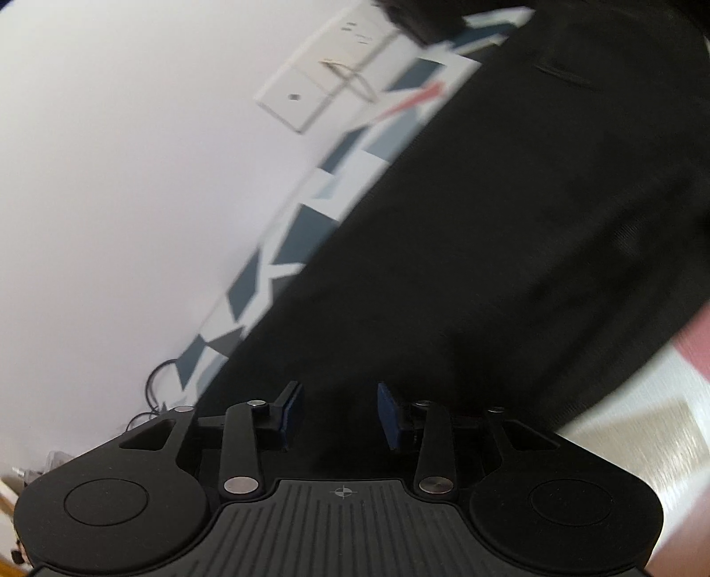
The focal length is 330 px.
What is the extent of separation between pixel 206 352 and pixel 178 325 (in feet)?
0.302

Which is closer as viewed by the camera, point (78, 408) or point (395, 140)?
point (395, 140)

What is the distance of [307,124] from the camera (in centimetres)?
46.8

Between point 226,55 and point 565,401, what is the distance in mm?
559

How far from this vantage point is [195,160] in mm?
432

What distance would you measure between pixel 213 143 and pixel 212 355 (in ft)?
1.055

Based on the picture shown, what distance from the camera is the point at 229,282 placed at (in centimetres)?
53.6

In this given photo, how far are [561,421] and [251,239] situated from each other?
1.635 feet

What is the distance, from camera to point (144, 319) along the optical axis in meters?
0.499

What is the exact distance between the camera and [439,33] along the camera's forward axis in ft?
1.308

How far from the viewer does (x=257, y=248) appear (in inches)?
20.46

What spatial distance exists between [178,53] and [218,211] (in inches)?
10.67

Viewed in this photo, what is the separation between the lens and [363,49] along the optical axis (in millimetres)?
431

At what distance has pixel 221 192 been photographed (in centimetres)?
46.9

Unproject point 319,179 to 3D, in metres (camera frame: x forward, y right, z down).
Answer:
(0.462, -0.027, -0.188)

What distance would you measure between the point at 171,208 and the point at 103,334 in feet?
0.833

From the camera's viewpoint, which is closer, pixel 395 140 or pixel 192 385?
pixel 395 140

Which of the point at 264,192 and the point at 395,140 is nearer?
the point at 395,140

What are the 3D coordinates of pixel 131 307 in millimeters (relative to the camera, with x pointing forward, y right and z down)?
(481, -349, -1)

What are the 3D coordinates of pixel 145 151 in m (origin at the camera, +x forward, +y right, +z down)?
(0.392, -0.287, -0.234)

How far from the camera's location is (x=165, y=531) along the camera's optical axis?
0.129ft
